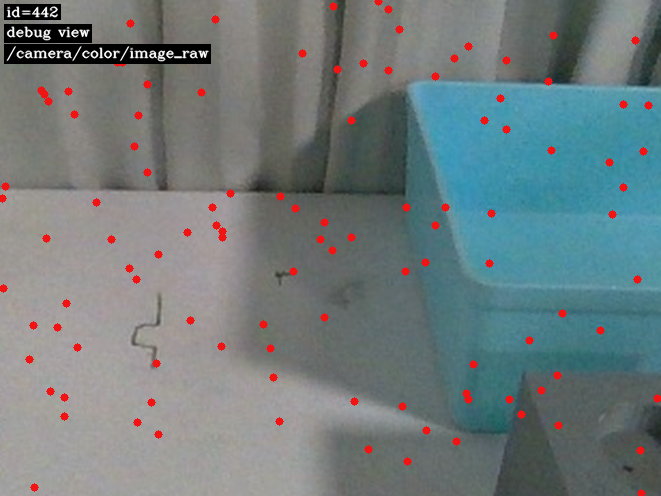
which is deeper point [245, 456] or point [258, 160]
point [258, 160]
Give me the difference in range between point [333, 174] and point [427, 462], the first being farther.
20.9 cm
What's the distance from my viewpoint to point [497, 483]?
42.3 cm
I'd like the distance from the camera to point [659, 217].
65.9 cm
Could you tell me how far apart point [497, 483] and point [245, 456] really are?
12.3 cm
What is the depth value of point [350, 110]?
61.5 cm
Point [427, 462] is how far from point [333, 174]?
27.0 cm
